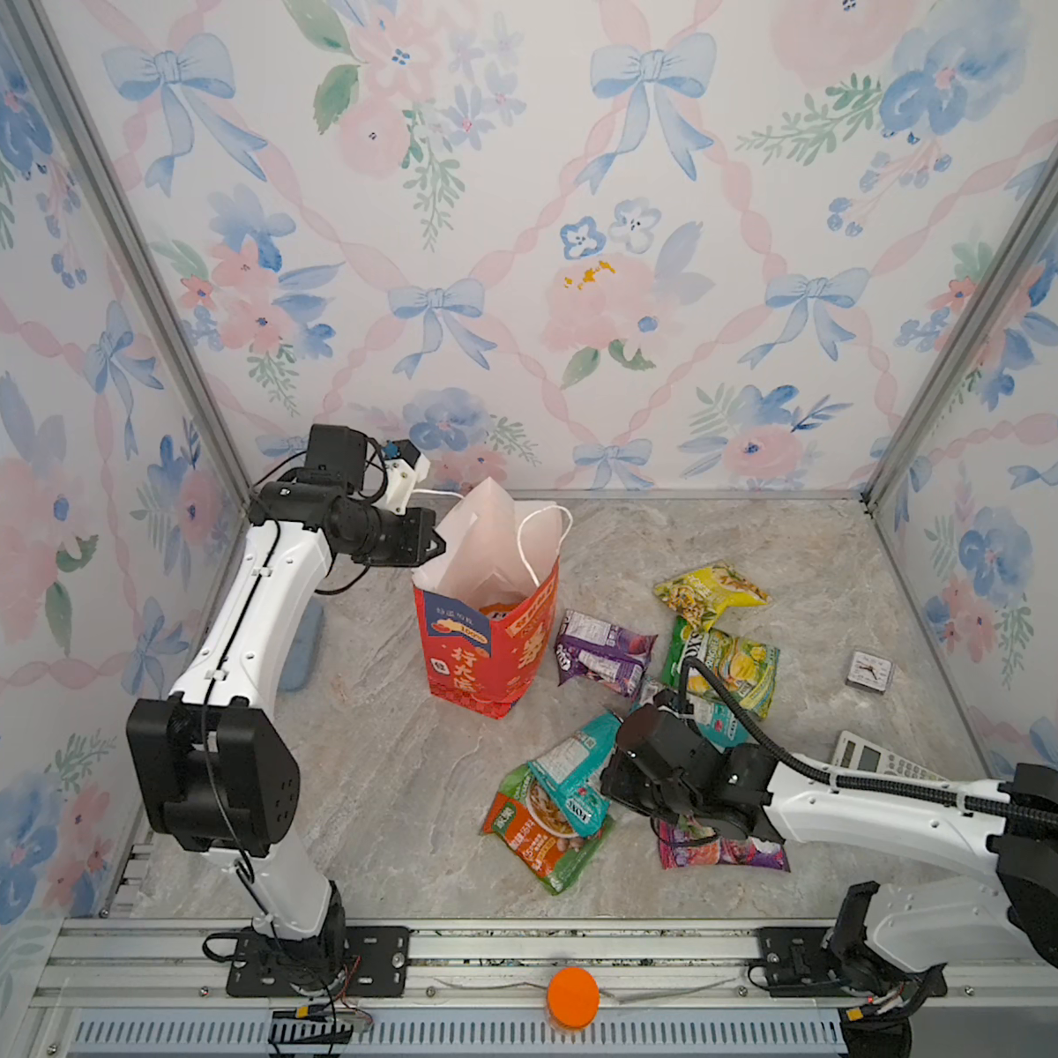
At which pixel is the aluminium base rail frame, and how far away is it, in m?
(477, 987), 0.742 m
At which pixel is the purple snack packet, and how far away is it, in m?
(607, 655), 0.971 m
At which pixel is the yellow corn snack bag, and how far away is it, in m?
(701, 597), 1.043 m
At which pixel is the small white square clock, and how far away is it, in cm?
(867, 673), 97.2 cm
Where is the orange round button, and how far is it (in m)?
(573, 997), 0.659 m
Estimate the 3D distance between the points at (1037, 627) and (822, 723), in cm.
30.9
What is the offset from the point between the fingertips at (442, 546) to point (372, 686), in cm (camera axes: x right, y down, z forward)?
-12.2, 20.6, 14.3
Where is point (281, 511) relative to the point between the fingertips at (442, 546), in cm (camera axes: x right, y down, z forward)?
-11.1, -2.4, -25.8
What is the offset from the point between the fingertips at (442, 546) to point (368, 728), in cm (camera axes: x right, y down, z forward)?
-11.7, 25.8, 9.7
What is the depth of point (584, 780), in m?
0.86
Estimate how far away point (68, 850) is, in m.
0.78
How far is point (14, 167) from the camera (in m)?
0.71
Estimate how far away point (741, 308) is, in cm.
99.1
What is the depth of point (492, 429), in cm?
116.4
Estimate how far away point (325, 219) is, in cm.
89.4
